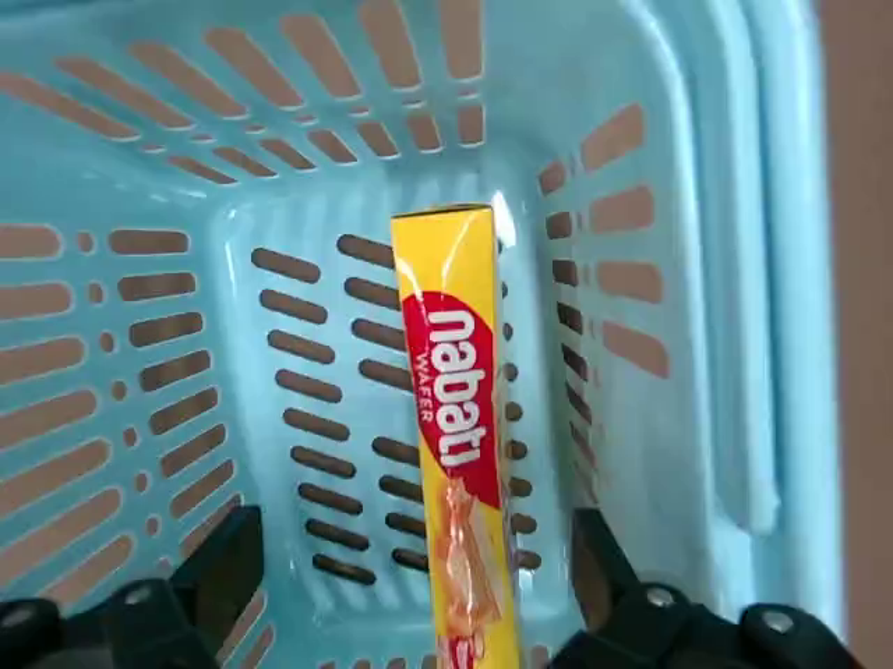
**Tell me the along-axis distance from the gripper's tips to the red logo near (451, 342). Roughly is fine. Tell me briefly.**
Approx. 4 centimeters.

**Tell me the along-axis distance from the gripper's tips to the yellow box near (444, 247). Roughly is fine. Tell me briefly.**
Approx. 4 centimeters.

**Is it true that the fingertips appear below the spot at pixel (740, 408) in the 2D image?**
Yes.

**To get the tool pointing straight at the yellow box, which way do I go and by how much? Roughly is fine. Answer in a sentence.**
Shift it 1 centimeter to the right and 8 centimeters up.

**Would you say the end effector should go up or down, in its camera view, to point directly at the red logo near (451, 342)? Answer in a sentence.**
Shift up, then it points at the red logo near (451, 342).

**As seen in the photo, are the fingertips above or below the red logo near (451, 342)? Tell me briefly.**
The fingertips appear below the red logo near (451, 342) in the photo.

